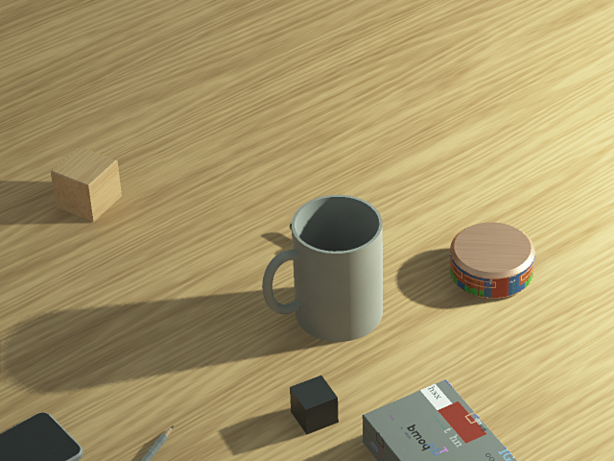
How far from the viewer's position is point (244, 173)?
197.1 cm

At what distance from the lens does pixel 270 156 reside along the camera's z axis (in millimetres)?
1993

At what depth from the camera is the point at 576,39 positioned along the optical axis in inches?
84.48

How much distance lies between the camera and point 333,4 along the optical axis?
2.219 m

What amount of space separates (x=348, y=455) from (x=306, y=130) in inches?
19.43

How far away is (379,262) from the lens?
1.734 m

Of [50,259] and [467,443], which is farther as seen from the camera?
[50,259]

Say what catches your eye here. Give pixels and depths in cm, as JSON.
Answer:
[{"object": "cube", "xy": [86, 183], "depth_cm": 188.4}, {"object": "can", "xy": [491, 260], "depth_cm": 179.7}]

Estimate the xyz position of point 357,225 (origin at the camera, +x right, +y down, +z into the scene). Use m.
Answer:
(0.049, -0.005, 1.772)

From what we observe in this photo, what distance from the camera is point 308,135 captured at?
2.019 meters

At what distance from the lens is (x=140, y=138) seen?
2.024 m

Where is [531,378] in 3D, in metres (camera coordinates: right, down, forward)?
(0.214, 0.141, 1.719)

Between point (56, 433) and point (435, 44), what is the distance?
0.734 meters

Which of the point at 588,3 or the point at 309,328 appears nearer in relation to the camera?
the point at 309,328

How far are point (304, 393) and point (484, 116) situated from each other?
19.85 inches

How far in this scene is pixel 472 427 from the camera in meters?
1.621

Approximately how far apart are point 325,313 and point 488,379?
0.168 meters

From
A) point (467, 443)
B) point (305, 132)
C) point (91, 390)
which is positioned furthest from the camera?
point (305, 132)
